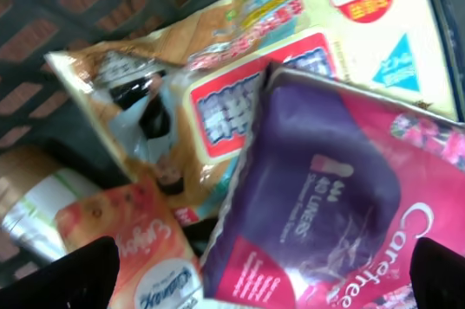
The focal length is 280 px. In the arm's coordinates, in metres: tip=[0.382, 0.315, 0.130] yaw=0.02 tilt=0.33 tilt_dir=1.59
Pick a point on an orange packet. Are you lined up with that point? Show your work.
Orange packet: pixel (142, 244)
Where the gripper would land: (258, 222)
Gap right in the image: about -0.061 m
Gap up in the image: about -0.024 m
Image right, in the arm's axes = (cos(yaw), sin(yaw)) = (cos(0.02), sin(0.02)) = (1.000, 0.020)
Image up, in the arm's axes = (-sin(yaw), cos(yaw)) = (-0.020, 1.000)
Move = gap right * image right + gap up * image up = -0.061 * (1.000, 0.020) + (-0.024) * (-0.020, 1.000) = (-0.061, -0.025) m
Target = tip + move = (0.382, 0.315) + (-0.061, -0.025) = (0.321, 0.290) m
Distance to move = sqrt((-0.061)^2 + (-0.025)^2) = 0.066 m
Lined up (within 0.02 m)? 0.066 >= 0.02, so no
